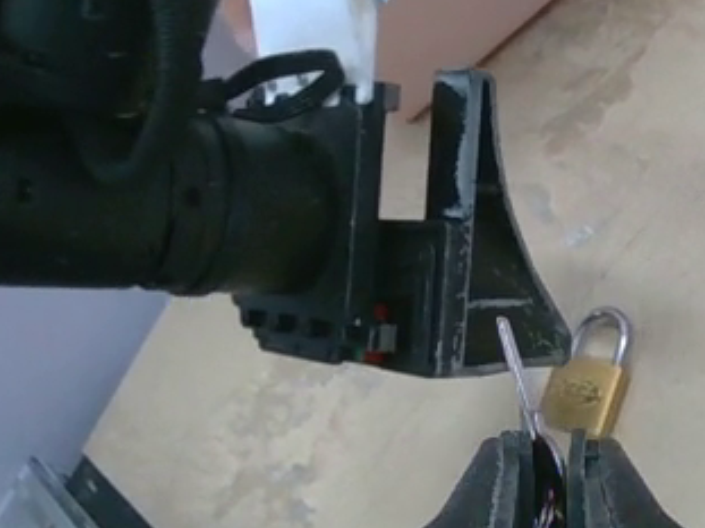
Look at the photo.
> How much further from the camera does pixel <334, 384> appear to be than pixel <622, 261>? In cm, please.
Roughly 11.5 centimetres.
